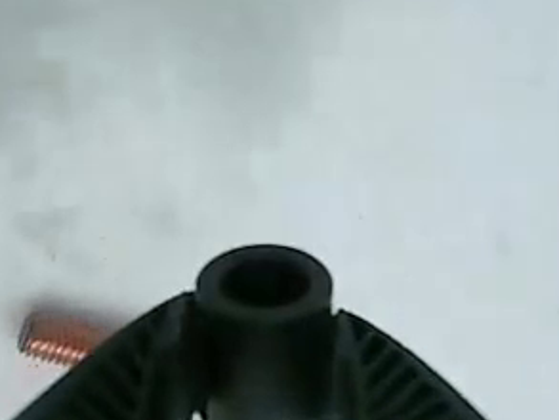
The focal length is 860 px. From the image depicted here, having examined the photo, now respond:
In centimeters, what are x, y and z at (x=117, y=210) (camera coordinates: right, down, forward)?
(-3.4, 0.0, 18.1)

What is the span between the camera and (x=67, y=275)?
0.586 ft

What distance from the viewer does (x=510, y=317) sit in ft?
0.795

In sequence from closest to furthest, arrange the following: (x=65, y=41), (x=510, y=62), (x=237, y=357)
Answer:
(x=237, y=357) < (x=65, y=41) < (x=510, y=62)

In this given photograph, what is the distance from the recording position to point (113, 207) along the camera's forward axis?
18.0cm

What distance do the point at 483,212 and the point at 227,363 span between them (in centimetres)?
12.2

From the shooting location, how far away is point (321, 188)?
20.1cm

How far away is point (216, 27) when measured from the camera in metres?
0.182

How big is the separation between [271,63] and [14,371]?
85mm

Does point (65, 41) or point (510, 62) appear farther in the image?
point (510, 62)

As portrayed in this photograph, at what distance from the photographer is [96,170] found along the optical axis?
0.177 meters

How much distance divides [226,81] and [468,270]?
8.8 centimetres

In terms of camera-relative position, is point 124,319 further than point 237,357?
Yes

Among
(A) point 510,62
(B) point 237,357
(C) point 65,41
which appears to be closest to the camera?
(B) point 237,357

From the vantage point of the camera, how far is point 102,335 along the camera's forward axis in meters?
0.184

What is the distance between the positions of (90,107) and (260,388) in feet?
0.247

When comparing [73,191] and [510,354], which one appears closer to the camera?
[73,191]

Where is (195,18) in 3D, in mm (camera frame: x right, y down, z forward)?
(-17, -39, 180)

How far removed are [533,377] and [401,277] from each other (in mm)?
65

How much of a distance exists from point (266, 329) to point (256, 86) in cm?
8.0

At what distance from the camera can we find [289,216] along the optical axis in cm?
19.9

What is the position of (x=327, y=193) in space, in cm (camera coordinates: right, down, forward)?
(1.1, -0.4, 20.2)

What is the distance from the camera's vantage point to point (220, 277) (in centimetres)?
13.1
